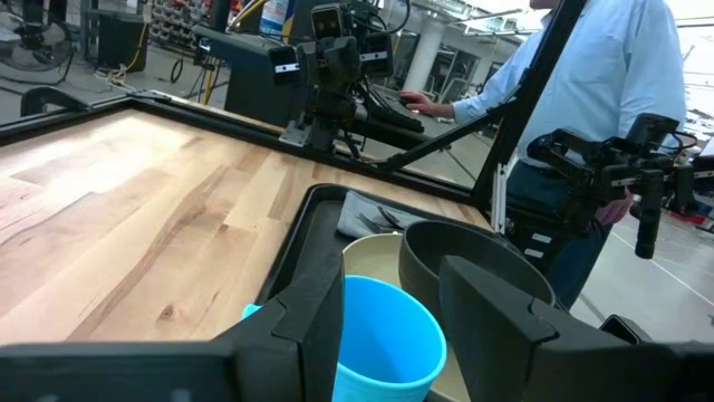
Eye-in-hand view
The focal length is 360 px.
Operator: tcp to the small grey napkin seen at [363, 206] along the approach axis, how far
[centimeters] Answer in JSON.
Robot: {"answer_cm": 40}
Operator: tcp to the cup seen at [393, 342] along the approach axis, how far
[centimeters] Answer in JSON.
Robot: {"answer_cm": 11}
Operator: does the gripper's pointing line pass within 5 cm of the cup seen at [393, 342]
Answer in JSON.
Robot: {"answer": false}
